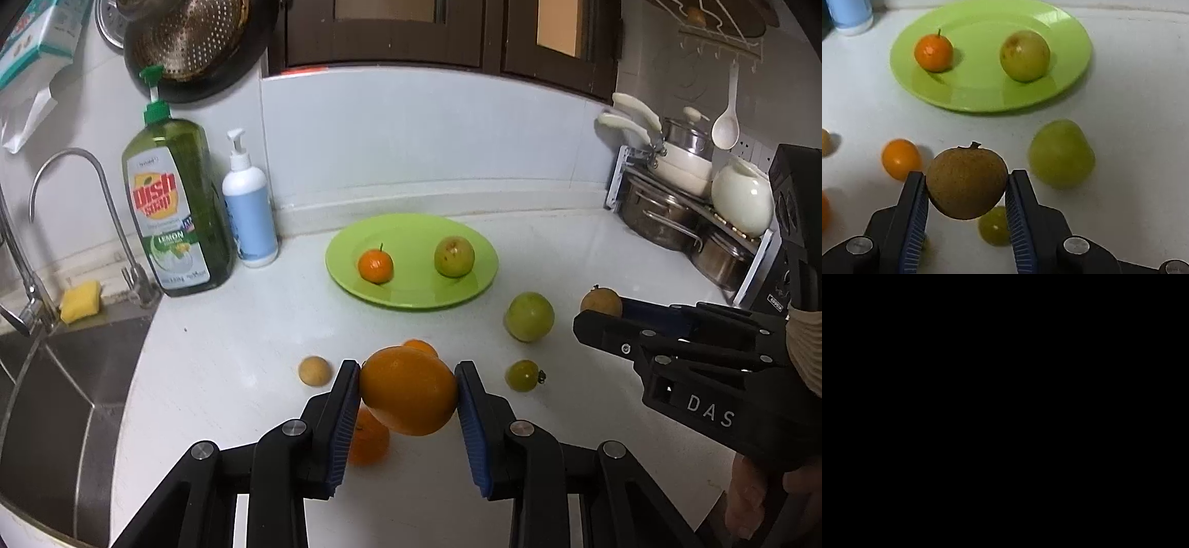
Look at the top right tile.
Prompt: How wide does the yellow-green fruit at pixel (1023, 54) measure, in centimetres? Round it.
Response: Looks like 5 centimetres.

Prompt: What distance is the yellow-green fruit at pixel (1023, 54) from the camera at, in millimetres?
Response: Estimated at 314 millimetres.

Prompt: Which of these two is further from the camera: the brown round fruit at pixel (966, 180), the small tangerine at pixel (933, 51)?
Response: the small tangerine

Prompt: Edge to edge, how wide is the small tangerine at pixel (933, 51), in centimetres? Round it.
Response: Around 4 centimetres, I'd say.

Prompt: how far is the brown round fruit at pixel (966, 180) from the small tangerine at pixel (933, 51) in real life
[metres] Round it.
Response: Close to 0.25 metres.

